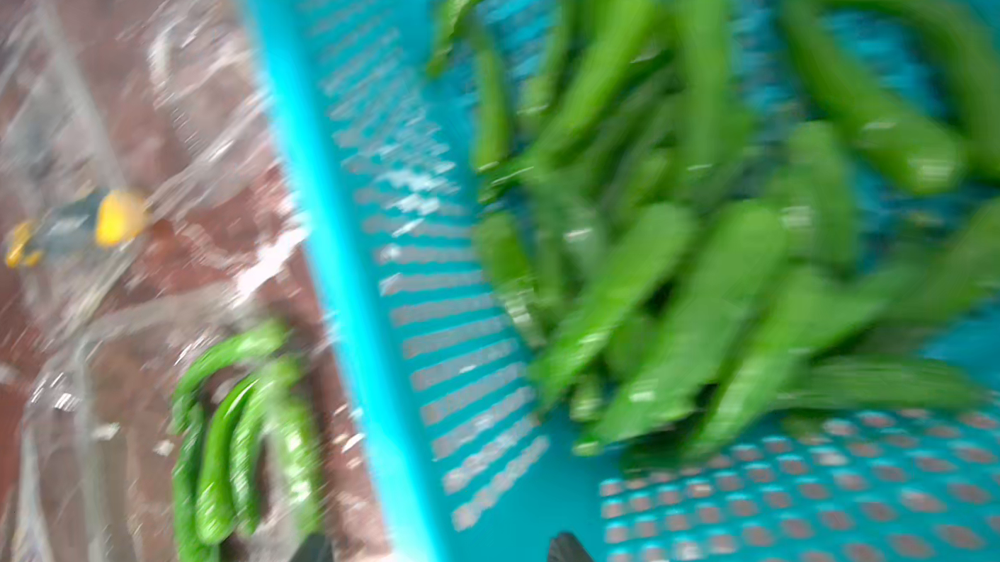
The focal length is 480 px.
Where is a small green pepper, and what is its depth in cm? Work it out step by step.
Location: (644, 258)
Endpoints: (538, 390), (684, 208)
Apparent size = sqrt((684 - 538)^2 + (390 - 208)^2) = 233 px
Real size: about 8.5 cm
Distance = focal length * real size / apparent size = 480 * 8.5 / 233 = 17.5 cm
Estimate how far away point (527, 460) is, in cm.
18.6
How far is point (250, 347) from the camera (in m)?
0.288
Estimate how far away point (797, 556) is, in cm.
13.7
